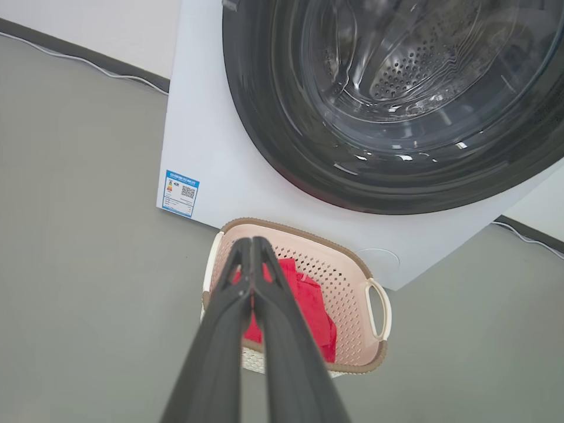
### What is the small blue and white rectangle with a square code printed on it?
A label sticker

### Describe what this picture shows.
A gripper is held over a pale basket with red cloth inside, on a grey floor in front of a white front-loading washing machine.

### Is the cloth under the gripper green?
No, it's red.

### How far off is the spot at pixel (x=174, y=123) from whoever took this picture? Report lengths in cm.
50.9 centimetres

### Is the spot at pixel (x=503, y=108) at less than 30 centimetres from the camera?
no

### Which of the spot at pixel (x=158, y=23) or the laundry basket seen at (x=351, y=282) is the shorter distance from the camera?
the laundry basket seen at (x=351, y=282)

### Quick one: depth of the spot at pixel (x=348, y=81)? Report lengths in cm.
45.8 centimetres

